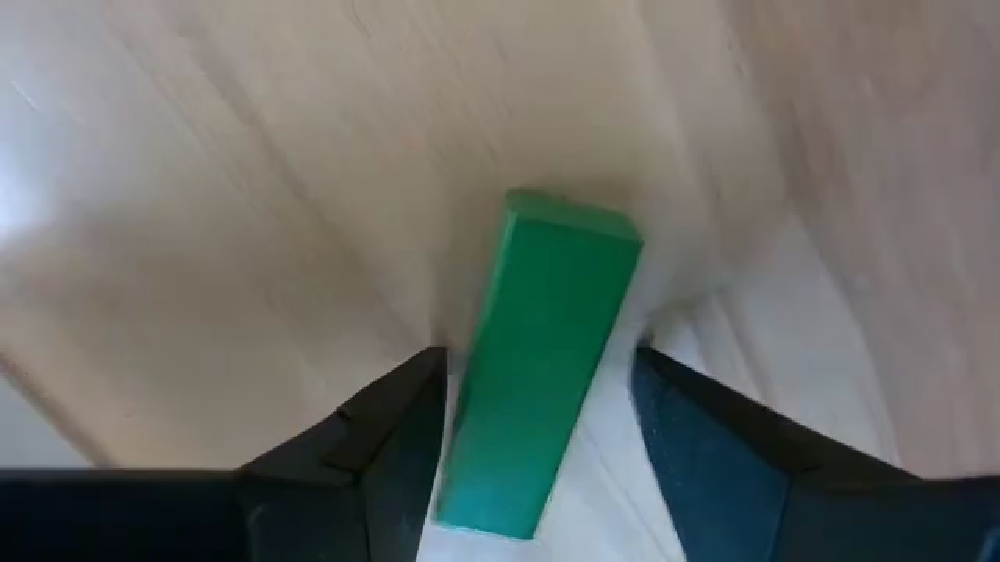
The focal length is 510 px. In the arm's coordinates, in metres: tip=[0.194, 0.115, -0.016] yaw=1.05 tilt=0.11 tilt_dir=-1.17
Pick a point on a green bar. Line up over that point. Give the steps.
Green bar: pixel (538, 359)
Where the gripper would land: (549, 373)
Offset right in the picture ≈ -0.003 m
Offset up in the picture ≈ 0.012 m
Picture right, in the arm's axes = (cos(yaw), sin(yaw)) = (cos(1.05), sin(1.05)) = (0.498, 0.867)
Picture up, in the arm's axes = (-sin(yaw), cos(yaw)) = (-0.867, 0.498)
Move = offset right · picture right + offset up · picture up = -0.003 · (0.498, 0.867) + 0.012 · (-0.867, 0.498) = (-0.012, 0.003) m
New position = tip + move = (0.194, 0.115) + (-0.012, 0.003) = (0.182, 0.118) m
Length of the move = √((-0.012)² + 0.003²) = 0.012 m
Lined up already (within 0.02 m)? 0.012 < 0.02, so yes
